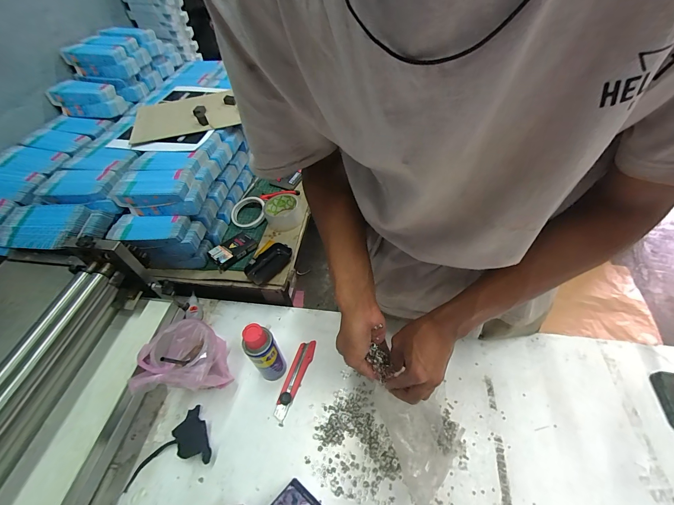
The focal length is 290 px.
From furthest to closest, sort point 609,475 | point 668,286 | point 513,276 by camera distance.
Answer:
point 668,286
point 609,475
point 513,276

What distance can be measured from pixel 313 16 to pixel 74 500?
0.637m

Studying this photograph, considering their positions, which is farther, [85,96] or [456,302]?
[85,96]

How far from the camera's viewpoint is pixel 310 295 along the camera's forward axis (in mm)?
1501

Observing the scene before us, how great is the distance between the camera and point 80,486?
406 millimetres

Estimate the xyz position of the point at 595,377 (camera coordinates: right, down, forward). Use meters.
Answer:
(0.503, 0.243, 0.571)

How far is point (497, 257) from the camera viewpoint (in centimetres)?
30.8

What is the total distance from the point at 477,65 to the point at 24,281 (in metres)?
0.754

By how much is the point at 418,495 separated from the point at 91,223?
0.732 meters

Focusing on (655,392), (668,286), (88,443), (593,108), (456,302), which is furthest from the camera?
(668,286)

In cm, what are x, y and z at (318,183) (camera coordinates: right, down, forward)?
(-2.7, -10.0, 42.5)

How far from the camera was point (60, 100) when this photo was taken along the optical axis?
0.766 m

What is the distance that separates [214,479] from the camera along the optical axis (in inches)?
19.51

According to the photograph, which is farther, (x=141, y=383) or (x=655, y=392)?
(x=655, y=392)

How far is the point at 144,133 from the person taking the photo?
727 millimetres

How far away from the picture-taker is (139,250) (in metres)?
0.558

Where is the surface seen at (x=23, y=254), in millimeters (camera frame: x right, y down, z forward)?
(-601, 5, 562)

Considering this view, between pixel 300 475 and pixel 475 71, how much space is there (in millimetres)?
591

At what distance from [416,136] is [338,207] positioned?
0.740ft

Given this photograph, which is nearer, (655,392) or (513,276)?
(513,276)

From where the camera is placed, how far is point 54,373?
1.442ft

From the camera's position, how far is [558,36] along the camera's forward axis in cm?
15.9

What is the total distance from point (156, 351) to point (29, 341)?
0.523 ft
